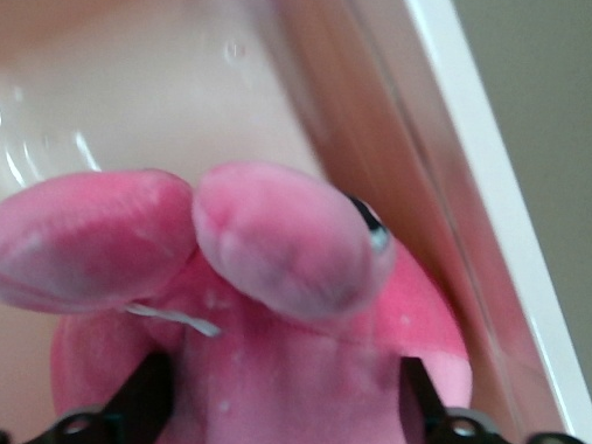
Q1. what is distance of the box wall @ 454,125 to the camera
I need it in metres. A rough figure will do.
A1. 0.14 metres

Q2. Do you have the toy in sight? Reply YES or NO.
A2. YES

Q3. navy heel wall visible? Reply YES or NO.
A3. NO

